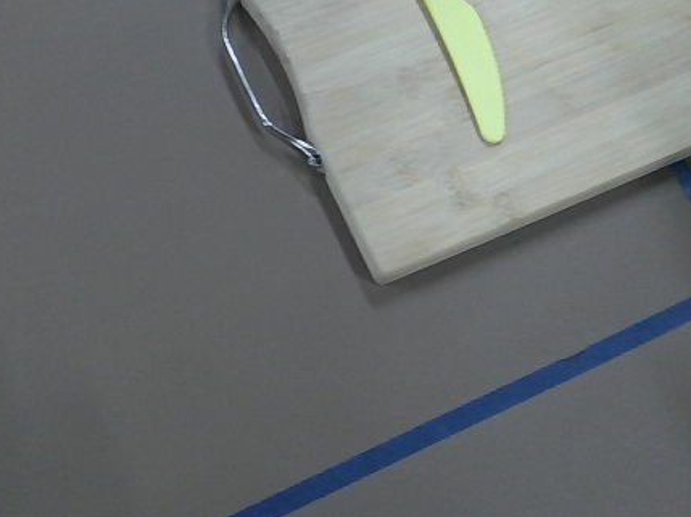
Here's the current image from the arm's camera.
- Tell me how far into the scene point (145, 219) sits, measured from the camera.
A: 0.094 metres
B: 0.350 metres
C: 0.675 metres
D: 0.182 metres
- B
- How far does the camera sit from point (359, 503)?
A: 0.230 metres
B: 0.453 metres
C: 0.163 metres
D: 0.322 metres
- D
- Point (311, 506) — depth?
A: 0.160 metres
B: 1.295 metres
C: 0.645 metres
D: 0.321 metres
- D
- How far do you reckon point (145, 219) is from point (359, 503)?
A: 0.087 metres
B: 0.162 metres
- B
